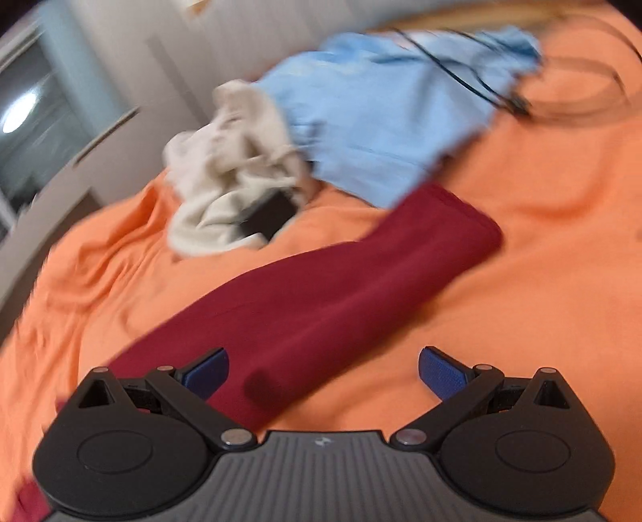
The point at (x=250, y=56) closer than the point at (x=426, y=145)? No
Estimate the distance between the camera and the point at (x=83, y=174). 1114 millimetres
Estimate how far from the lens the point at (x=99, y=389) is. 68 millimetres
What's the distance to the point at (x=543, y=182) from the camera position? 158 millimetres
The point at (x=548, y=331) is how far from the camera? 107 millimetres
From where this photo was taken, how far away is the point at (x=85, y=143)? 1618 millimetres
